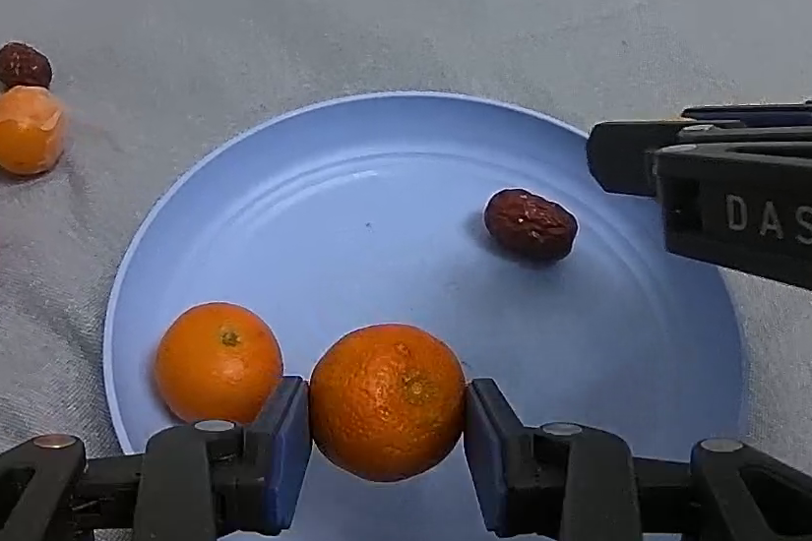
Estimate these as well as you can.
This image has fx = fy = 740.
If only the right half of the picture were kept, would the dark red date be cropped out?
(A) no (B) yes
(A)
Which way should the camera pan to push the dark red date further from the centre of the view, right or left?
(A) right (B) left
(B)
